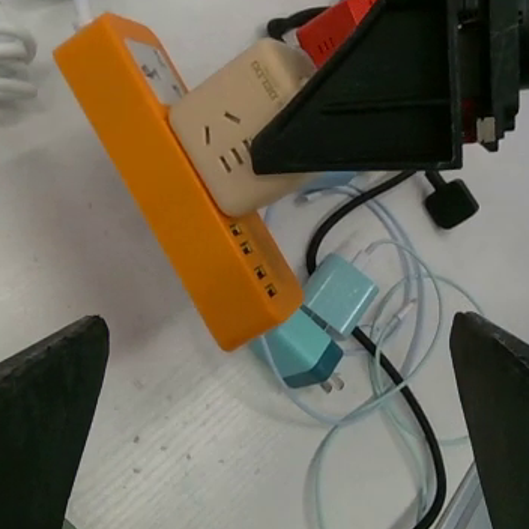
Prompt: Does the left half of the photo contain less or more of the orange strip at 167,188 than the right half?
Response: more

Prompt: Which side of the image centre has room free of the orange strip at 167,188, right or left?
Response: right

